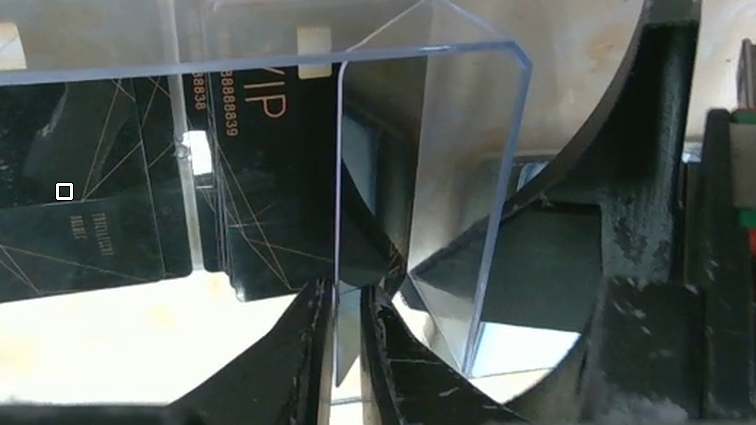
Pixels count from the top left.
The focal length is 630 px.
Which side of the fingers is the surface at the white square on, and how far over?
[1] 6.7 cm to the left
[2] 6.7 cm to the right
[1] 6.7 cm to the left

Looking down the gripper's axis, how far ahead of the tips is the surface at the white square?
2.2 cm.

